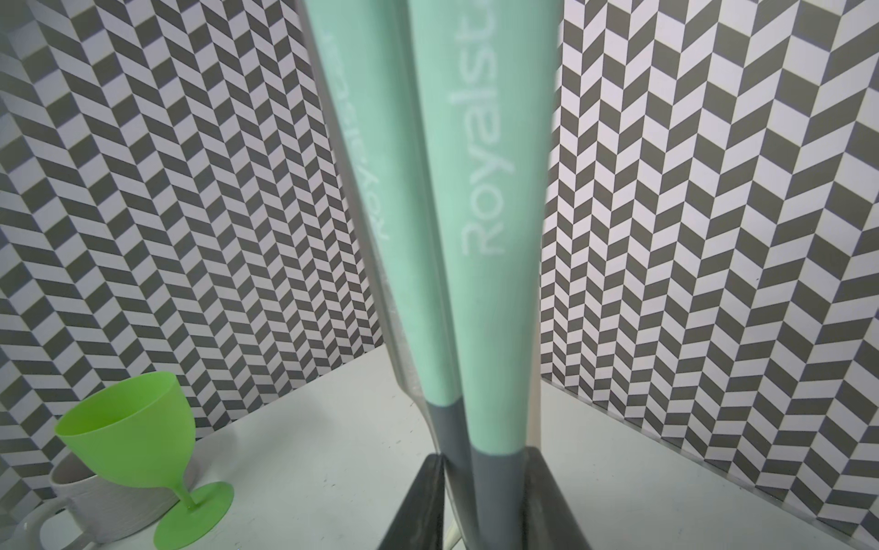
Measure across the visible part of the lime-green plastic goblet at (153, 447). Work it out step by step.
True size ≈ 18.9 cm
Endpoints: (102, 390), (218, 521)
Apparent size = √((218 - 102)² + (521 - 390)²) = 175 px
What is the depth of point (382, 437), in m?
0.442
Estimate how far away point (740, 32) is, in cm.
25.2
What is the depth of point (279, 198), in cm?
52.4
